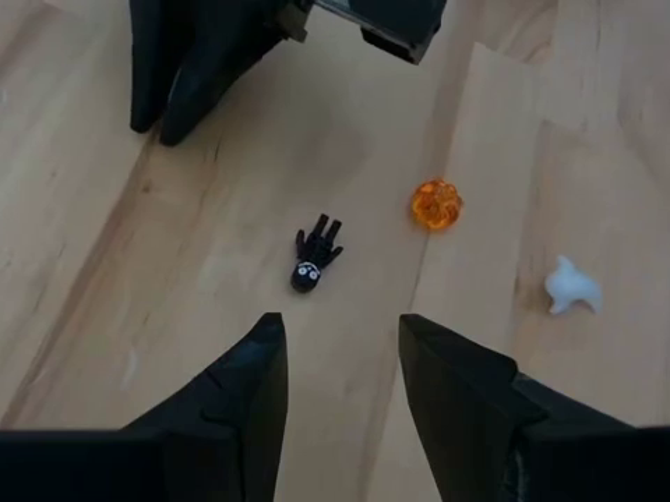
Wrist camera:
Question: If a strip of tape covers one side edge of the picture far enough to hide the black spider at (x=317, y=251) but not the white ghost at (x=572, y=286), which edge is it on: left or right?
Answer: left

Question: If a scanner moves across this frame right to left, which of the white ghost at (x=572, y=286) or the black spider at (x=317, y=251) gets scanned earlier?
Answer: the white ghost

